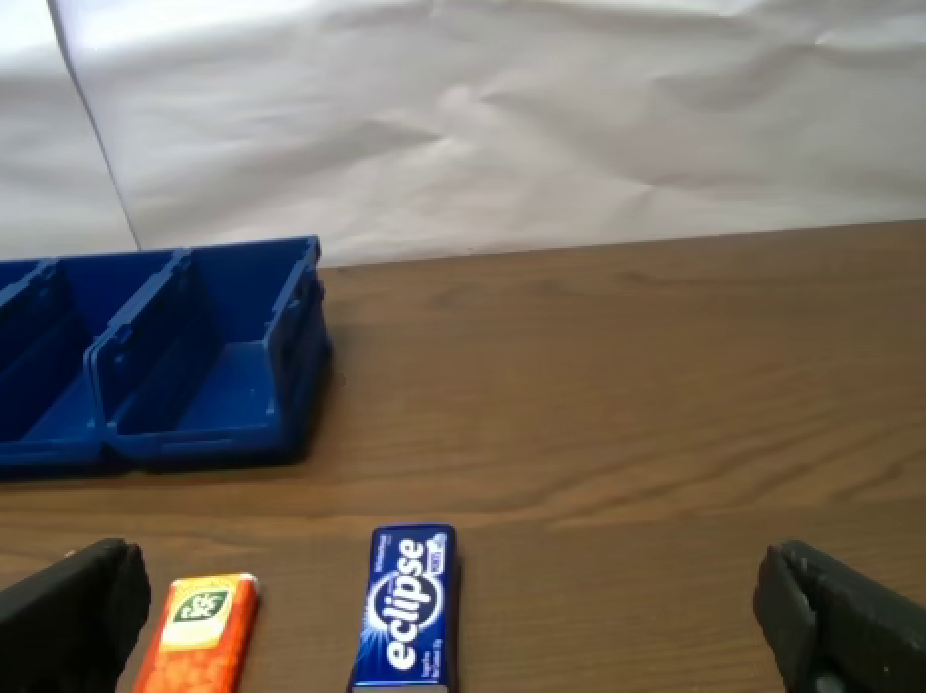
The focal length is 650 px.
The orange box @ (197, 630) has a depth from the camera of 266 millimetres.
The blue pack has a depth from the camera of 262 millimetres.
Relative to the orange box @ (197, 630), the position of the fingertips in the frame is higher.
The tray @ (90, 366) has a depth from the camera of 340 millimetres.
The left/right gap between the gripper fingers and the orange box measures 110 millimetres left.
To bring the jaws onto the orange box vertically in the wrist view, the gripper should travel 156 millimetres down.
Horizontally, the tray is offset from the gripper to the left.
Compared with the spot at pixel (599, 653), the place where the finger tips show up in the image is higher.
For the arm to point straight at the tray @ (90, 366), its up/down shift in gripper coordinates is 98 millimetres down.
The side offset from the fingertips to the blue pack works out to 24 millimetres left.
